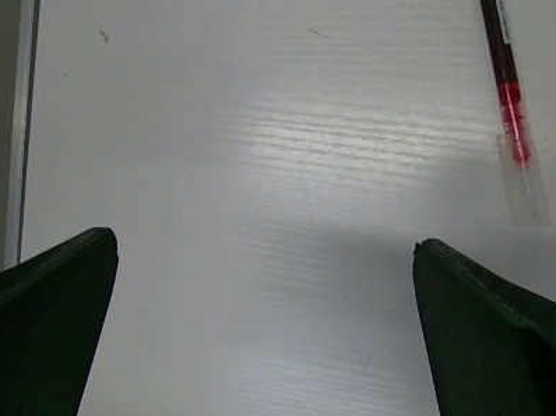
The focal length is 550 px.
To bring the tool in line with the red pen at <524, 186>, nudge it right.
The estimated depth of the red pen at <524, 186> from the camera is 25 centimeters.
